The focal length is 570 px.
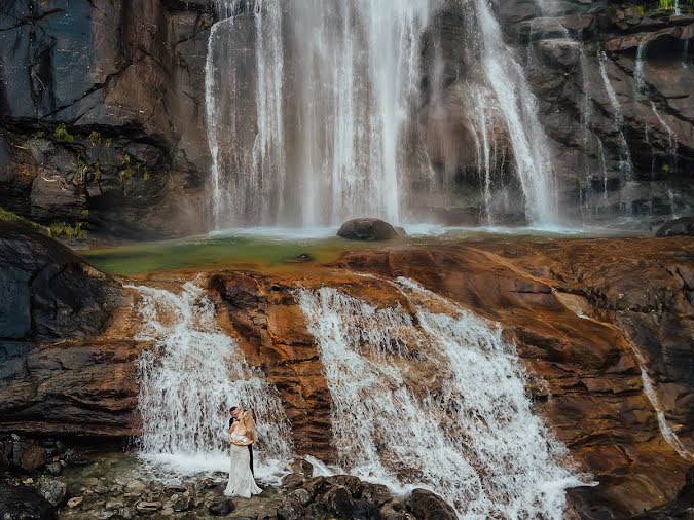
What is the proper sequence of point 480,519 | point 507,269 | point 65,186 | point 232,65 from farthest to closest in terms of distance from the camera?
point 232,65 → point 65,186 → point 507,269 → point 480,519

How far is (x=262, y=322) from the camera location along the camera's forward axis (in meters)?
9.96

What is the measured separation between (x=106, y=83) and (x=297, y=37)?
7616 mm

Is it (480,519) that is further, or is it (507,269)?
(507,269)

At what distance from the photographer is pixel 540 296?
1158 cm

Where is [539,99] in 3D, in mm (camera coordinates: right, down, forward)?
(7172, -6027, 21823)

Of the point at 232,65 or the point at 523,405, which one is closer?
the point at 523,405

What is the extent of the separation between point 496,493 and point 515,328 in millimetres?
3051

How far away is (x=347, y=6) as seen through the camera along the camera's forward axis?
21991 mm

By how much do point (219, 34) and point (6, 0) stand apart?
669 cm

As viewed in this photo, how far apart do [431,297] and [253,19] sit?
14.0m

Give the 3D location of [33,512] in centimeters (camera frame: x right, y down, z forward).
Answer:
(-361, 290, 636)

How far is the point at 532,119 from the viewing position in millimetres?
21552

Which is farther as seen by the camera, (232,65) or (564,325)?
(232,65)

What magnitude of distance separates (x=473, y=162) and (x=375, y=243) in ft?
20.8

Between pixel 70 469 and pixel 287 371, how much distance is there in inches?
135

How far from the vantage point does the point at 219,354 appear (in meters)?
9.33

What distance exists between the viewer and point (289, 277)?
36.5 feet

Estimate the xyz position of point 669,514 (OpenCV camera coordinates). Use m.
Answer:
(4.37, 3.46, 8.02)

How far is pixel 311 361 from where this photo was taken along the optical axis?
31.1ft

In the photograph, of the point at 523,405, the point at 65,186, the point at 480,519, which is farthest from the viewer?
the point at 65,186

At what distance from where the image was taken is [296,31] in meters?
21.0

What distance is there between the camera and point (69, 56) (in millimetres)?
16083
